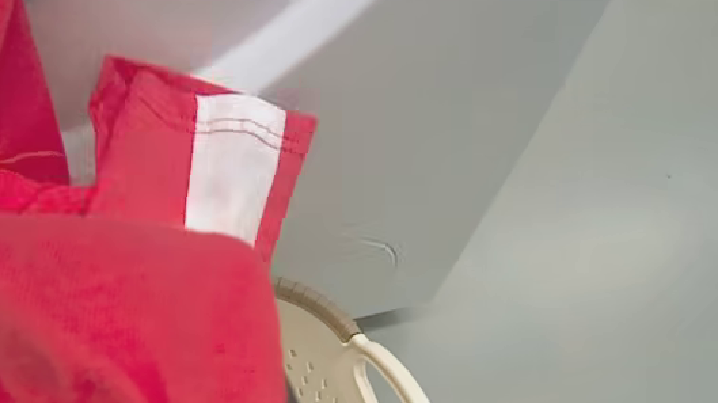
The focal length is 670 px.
Q: how far the spot at pixel (375, 247) from the spot at pixel (676, 315)
Options: 50 centimeters | 16 centimeters | 87 centimeters | 29 centimeters
A: 29 centimeters
Q: how far the spot at pixel (608, 229) from the spot at pixel (593, 342)
Options: 12 centimeters | 23 centimeters
A: 12 centimeters
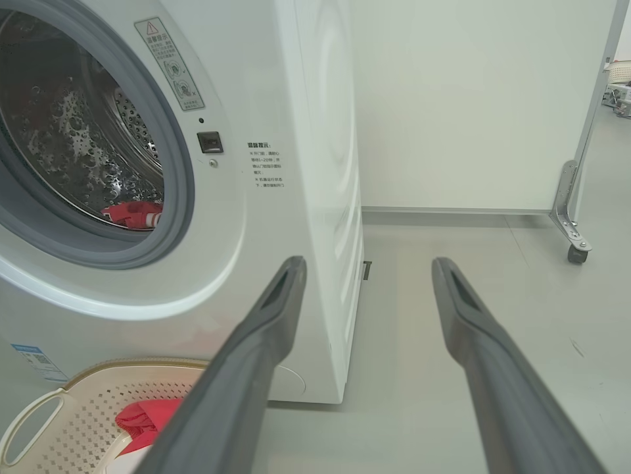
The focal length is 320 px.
Q: how far the spot at pixel (214, 276) from the spot at pixel (394, 397)
Options: 35 centimeters | 60 centimeters | 12 centimeters | 21 centimeters
A: 35 centimeters
Q: how far the spot at pixel (482, 223) from the spot at pixel (131, 320)
Options: 197 centimeters | 930 centimeters | 90 centimeters | 428 centimeters
A: 90 centimeters
